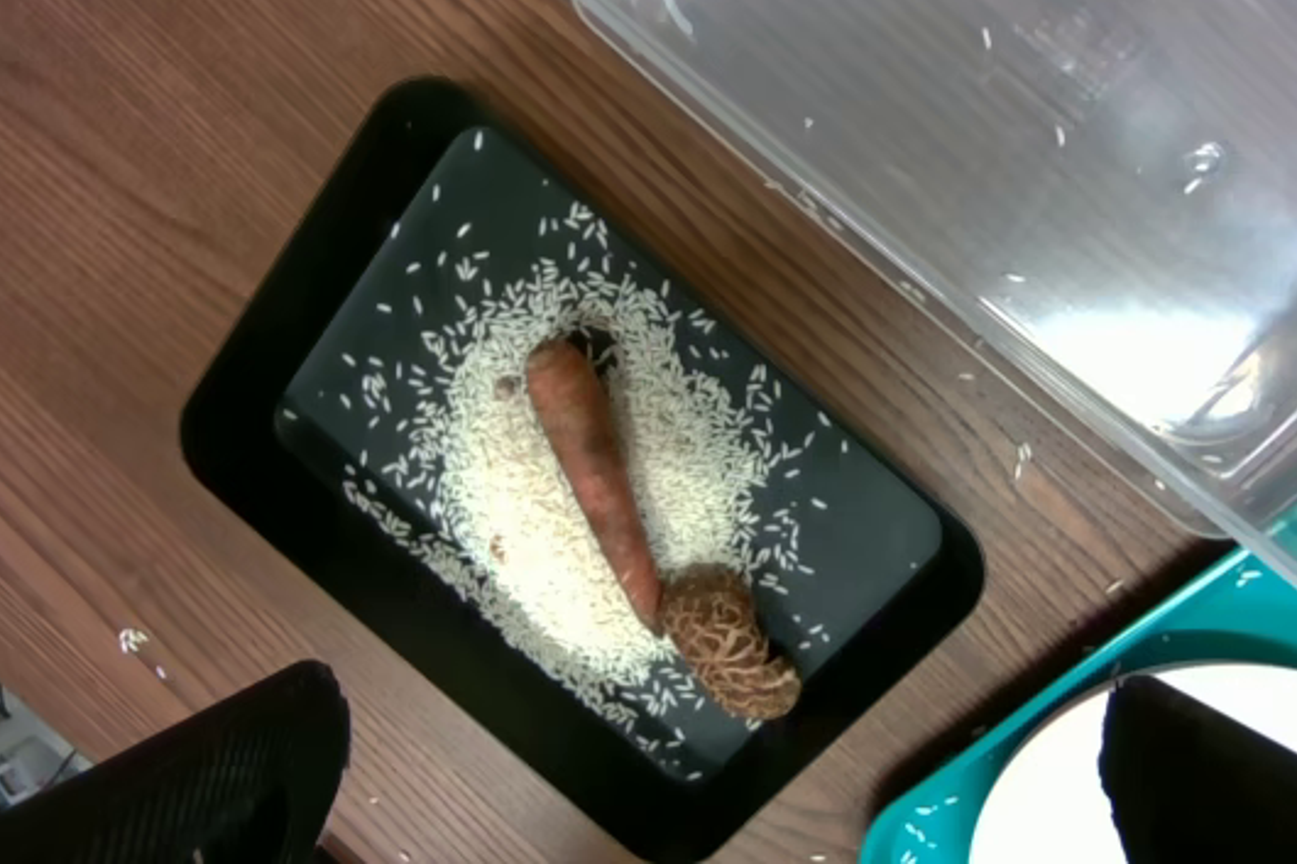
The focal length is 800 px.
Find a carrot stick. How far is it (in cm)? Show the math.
Position in the image: (568, 400)
Opposite edges: (543, 343), (660, 600)
Size in pixels = √((660 - 543)² + (600 - 343)²) = 282 px
True size ≈ 11.1 cm
Depth = focal length × true size / size in pixels = 800 × 11.1 / 282 = 31.5 cm
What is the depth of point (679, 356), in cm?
31.0
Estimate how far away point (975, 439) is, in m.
0.302
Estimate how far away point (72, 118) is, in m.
0.330
